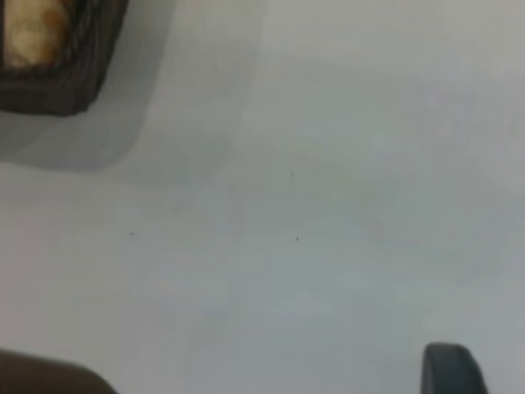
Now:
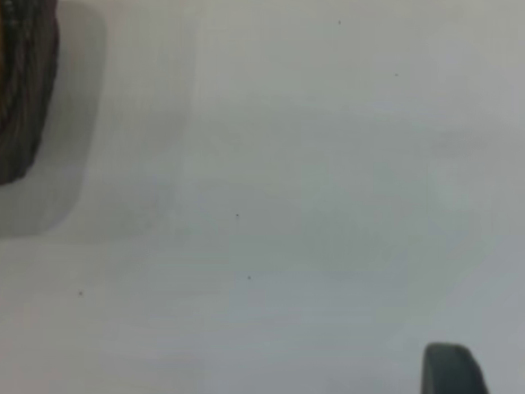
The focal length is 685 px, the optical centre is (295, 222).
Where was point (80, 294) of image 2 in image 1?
[130, 233]
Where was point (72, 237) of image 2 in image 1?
[128, 177]
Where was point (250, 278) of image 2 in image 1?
[298, 238]
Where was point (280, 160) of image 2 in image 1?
[341, 123]
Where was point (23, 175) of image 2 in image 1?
[86, 109]
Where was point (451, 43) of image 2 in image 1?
out of view
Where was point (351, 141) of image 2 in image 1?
[417, 111]
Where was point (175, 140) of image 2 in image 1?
[238, 90]
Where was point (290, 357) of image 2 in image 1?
[329, 322]
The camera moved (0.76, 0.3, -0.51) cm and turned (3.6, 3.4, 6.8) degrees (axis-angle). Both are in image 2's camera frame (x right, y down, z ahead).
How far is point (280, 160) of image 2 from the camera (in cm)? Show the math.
In image 1: (341, 123)
Lens distortion: small
Corrected for the turn = (341, 123) rotated by (-3.6, -3.4, -6.8) degrees = (291, 164)
Parallax in x = 291 − 280 = 11 px
Pixels from centre = 291 − 295 = -4 px
Depth = (focal length × move right − pixels from centre × move ahead) ÷ parallax = (685 × 0.76 − (-4) × (-0.51)) ÷ 11 = (520.6 − 2.04) ÷ 11 = 518.56 ÷ 11 = 47.1 cm
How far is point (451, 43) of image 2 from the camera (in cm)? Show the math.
In image 1: out of view, so can't triangulate
Depth ≈ 52.5 cm
